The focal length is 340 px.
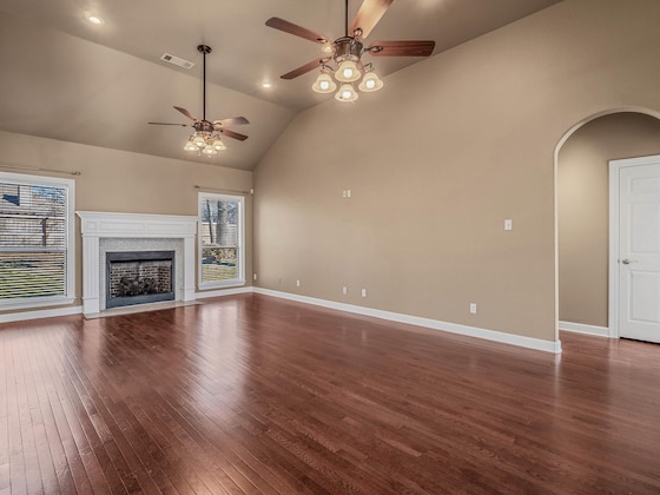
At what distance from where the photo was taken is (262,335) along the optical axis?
15.0 feet

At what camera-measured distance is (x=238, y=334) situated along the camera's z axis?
462 cm

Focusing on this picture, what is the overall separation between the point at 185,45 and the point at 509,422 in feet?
17.6

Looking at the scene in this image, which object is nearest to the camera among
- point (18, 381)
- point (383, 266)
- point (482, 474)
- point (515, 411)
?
point (482, 474)

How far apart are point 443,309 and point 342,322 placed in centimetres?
153

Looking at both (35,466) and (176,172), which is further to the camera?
(176,172)

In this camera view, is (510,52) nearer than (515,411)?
No

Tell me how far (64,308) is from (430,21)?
703 centimetres

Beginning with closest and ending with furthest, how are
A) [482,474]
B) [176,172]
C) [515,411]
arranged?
[482,474]
[515,411]
[176,172]

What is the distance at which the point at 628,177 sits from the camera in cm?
432

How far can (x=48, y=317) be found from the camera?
5.55 m

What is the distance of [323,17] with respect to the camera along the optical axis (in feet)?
12.6

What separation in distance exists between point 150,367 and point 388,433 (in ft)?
8.22

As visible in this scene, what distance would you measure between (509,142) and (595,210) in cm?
164

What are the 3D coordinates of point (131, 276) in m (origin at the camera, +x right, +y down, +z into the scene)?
(-3.88, 0.56, 6.55)

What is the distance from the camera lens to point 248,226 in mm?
8272

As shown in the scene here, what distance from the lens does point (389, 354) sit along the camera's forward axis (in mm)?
3856

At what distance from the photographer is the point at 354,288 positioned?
5993 millimetres

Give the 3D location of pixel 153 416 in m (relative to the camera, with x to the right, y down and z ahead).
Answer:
(-1.30, 1.24, 2.46)

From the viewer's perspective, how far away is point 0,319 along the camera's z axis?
5.18 meters

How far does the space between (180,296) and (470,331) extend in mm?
5638

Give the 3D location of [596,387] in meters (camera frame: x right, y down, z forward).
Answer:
(2.32, 1.22, 2.99)

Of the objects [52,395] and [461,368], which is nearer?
[52,395]
